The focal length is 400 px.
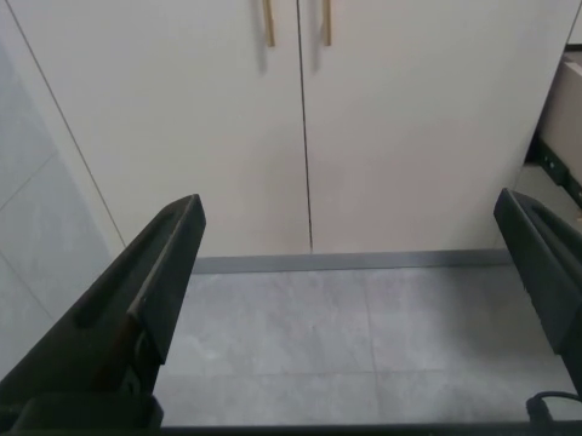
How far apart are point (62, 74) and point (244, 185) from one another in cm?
34.0

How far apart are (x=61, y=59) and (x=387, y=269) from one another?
784 millimetres

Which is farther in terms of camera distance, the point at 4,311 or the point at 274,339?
the point at 274,339

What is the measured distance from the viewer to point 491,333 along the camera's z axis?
0.83 m

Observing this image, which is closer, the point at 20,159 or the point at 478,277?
the point at 20,159

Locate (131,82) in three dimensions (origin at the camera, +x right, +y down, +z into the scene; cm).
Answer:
(-25.3, -21.6, 65.2)

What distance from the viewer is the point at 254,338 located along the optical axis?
874 millimetres

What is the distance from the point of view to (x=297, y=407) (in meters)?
0.76

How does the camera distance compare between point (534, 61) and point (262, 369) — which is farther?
point (262, 369)

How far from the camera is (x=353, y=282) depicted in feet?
3.16

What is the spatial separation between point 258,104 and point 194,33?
0.464 ft

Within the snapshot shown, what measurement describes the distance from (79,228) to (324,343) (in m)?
0.54

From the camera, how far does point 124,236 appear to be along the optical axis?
870 millimetres

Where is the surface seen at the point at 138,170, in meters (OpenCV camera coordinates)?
(-0.281, -0.089, 0.759)

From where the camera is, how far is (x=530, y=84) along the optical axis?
62.5 cm

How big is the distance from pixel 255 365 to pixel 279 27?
25.13 inches

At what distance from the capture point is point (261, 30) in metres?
0.59

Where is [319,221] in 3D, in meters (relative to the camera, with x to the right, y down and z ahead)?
(0.061, 0.006, 0.838)

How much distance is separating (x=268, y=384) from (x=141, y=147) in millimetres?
516

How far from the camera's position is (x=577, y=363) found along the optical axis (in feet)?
0.27

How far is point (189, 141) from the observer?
71.7cm
